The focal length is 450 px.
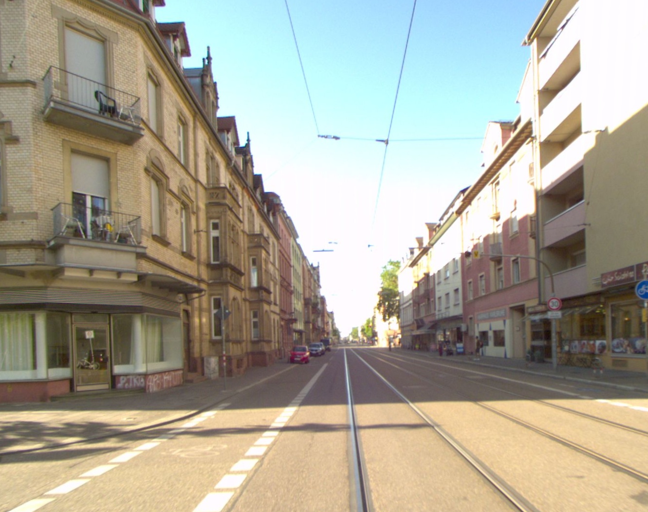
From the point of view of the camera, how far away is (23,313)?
12.8 m

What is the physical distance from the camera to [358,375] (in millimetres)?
20646

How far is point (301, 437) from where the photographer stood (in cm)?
754

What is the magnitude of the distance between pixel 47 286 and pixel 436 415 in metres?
11.3

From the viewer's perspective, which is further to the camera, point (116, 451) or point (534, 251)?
point (534, 251)

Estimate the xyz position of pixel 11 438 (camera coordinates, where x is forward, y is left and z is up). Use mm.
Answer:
(8345, 6000, -3509)

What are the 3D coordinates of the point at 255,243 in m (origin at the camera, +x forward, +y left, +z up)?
(31.90, 4.69, 0.67)

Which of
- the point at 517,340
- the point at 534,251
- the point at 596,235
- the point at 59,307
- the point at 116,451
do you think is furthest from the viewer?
the point at 517,340

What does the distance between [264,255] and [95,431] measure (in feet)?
76.4

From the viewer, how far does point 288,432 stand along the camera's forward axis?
8.21 m

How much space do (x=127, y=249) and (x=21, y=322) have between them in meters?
3.71

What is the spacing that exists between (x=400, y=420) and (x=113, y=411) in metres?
7.64

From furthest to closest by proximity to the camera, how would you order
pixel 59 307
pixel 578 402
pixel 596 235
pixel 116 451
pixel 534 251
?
pixel 534 251 → pixel 596 235 → pixel 59 307 → pixel 578 402 → pixel 116 451

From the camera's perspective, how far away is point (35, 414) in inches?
436

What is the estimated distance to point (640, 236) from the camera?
1557 centimetres

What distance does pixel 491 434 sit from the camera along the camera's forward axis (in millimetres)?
7133

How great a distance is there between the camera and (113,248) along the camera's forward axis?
45.3 feet

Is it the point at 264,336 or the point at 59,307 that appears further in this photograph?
the point at 264,336

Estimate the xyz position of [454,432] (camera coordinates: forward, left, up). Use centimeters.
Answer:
(738, -234, -311)

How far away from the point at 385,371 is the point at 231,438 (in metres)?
15.9

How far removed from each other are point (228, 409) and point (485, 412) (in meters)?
6.57

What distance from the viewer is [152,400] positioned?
13.5 metres

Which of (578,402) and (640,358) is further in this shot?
(640,358)
